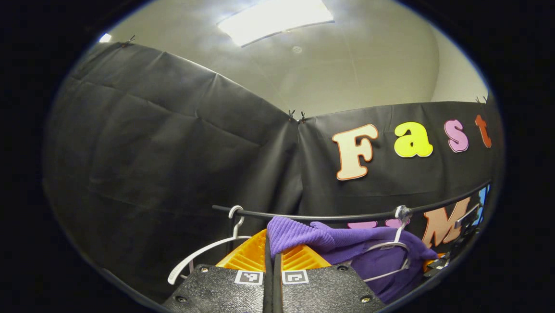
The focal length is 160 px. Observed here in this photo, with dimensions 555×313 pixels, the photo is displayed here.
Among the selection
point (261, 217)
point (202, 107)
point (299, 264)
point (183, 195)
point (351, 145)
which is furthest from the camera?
point (351, 145)

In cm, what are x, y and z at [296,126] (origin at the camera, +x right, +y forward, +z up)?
(13.7, 106.4, 24.2)

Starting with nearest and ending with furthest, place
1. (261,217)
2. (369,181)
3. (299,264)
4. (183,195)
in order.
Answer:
(299,264), (261,217), (183,195), (369,181)

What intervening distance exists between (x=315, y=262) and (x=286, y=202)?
2.255 feet

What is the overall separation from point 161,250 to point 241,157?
0.520 meters

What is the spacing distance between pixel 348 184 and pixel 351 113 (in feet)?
1.684

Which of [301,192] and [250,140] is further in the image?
[301,192]

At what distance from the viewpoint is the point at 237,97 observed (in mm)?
699

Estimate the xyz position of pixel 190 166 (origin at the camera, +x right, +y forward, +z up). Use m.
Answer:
(-0.289, 0.448, -0.039)

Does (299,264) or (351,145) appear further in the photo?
(351,145)

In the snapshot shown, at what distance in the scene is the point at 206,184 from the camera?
18.84 inches

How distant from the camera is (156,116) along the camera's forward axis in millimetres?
382

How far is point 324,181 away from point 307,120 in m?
0.533

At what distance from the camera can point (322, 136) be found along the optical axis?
927mm

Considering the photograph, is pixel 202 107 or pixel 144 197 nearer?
pixel 144 197

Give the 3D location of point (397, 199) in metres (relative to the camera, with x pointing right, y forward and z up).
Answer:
(0.532, 0.499, -0.214)

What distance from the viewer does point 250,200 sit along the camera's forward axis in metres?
0.600

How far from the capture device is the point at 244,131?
0.675 meters

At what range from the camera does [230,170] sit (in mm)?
572

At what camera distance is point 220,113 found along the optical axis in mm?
595

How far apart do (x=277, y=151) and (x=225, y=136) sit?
1.021 feet

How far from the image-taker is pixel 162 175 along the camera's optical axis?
368 millimetres

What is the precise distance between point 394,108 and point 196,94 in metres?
1.039
